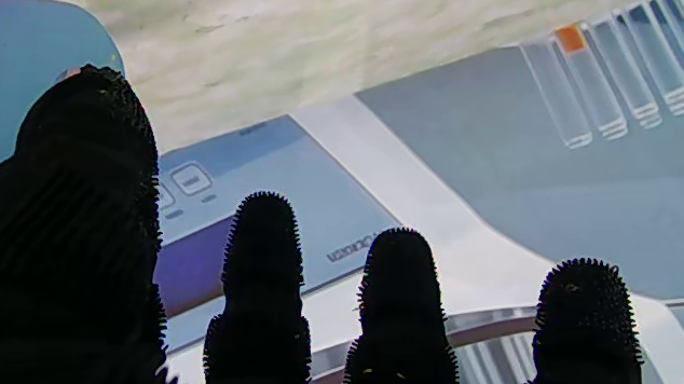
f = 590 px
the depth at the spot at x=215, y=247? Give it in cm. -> 53.3 cm
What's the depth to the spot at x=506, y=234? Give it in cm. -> 57.5 cm
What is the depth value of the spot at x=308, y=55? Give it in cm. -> 32.2 cm
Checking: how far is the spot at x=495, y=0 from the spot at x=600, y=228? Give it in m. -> 0.303 m
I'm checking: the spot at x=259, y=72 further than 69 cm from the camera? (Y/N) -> N
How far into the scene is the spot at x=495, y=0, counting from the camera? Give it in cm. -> 36.5 cm
